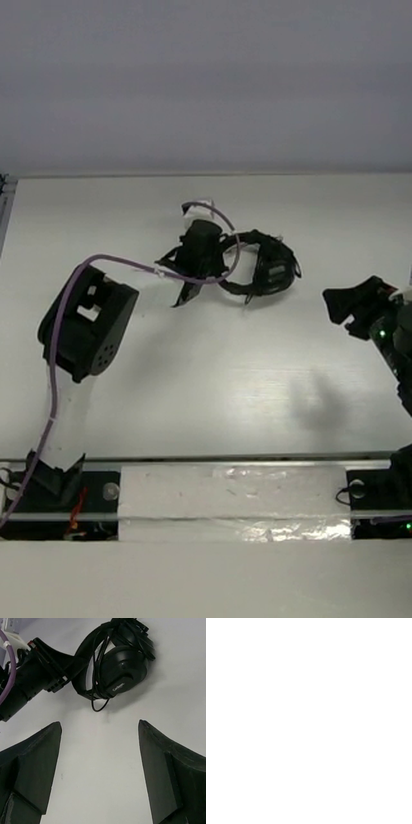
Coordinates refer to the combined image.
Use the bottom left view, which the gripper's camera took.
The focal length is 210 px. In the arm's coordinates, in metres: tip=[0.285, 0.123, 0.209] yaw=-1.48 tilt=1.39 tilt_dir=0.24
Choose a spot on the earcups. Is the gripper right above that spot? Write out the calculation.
Earcups: pixel (121, 669)
Going straight down, the gripper lands at: (191, 760)
Gap right in the picture ≈ -0.057 m
Gap up in the picture ≈ 0.135 m
Picture right, in the arm's axes = (cos(yaw), sin(yaw)) = (cos(-1.48), sin(-1.48)) = (0.091, -0.996)
Picture up, in the arm's axes = (-sin(yaw), cos(yaw)) = (0.996, 0.091)
Move = gap right × picture right + gap up × picture up = -0.057 × (0.091, -0.996) + 0.135 × (0.996, 0.091) = (0.129, 0.069) m
New position = tip + move = (0.285, 0.123) + (0.129, 0.069) = (0.414, 0.192) m
Distance to move = √(0.129² + 0.069²) = 0.146 m
Lined up (within 0.02 m)? 0.146 ≥ 0.02, so no
